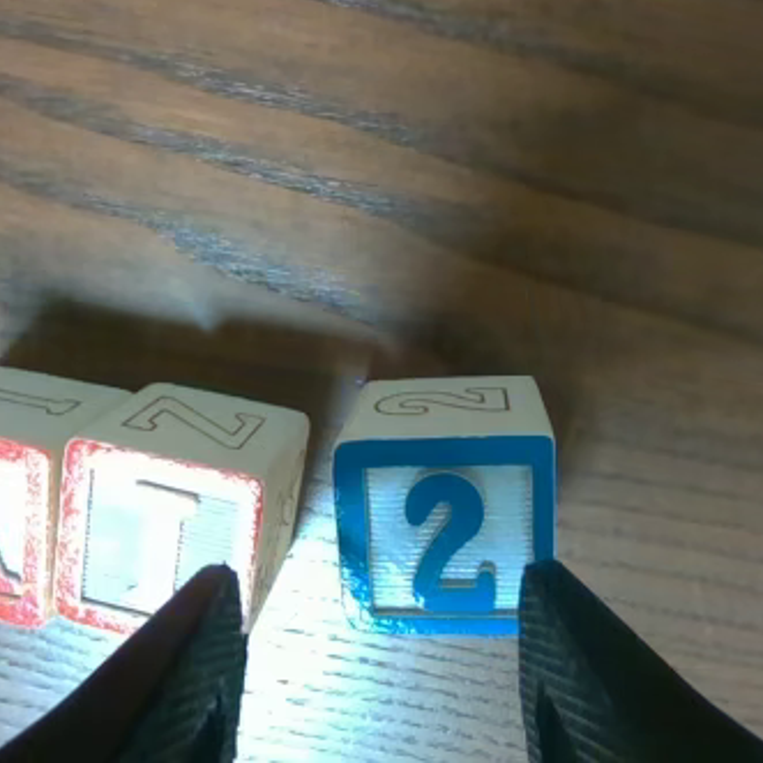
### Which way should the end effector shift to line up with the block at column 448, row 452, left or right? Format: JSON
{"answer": "right"}

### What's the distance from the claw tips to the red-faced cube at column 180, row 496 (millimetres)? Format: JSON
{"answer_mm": 31}

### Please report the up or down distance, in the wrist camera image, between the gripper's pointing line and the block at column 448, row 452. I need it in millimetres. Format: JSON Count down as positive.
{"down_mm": -16}

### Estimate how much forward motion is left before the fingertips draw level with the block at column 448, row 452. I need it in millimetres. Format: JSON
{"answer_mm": 14}

